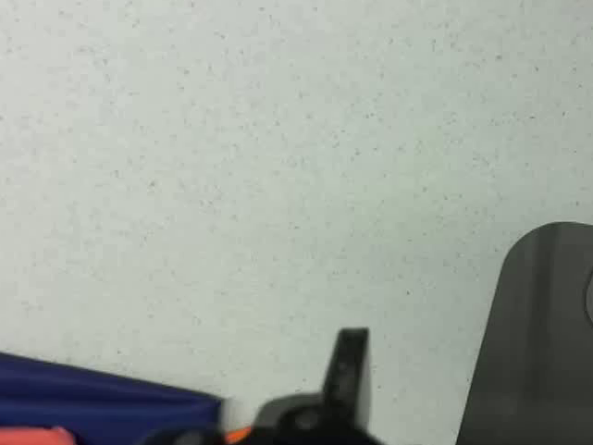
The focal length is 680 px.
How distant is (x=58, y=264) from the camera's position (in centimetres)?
52.8

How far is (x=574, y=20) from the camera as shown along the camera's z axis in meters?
0.428

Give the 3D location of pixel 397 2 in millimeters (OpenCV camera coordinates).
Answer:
(65, -141, 439)

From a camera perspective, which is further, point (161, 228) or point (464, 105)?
point (161, 228)

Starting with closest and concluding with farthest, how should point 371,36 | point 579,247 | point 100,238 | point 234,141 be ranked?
1. point 371,36
2. point 234,141
3. point 100,238
4. point 579,247

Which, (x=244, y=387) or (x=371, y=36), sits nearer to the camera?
(x=371, y=36)

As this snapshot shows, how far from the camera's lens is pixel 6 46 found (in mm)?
479

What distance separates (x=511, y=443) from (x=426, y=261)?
0.331 m

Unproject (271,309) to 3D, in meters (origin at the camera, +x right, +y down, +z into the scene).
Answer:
(-0.018, 0.066, 0.522)

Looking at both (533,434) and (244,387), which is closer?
(244,387)

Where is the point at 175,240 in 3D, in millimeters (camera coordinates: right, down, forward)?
(-85, 13, 511)

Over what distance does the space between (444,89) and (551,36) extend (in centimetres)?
7.8

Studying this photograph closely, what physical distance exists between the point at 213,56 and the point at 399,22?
12.3 centimetres

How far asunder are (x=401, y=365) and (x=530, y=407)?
0.252 m

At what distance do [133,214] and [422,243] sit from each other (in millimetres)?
206

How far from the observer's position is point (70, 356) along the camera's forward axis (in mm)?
553

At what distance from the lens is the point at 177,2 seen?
457 mm

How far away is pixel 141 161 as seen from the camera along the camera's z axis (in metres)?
0.494

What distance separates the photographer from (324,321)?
520mm

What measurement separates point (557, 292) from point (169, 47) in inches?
16.99

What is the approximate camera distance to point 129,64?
1.553ft

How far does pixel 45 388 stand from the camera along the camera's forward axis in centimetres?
54.8

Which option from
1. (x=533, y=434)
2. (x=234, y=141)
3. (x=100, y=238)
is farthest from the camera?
(x=533, y=434)
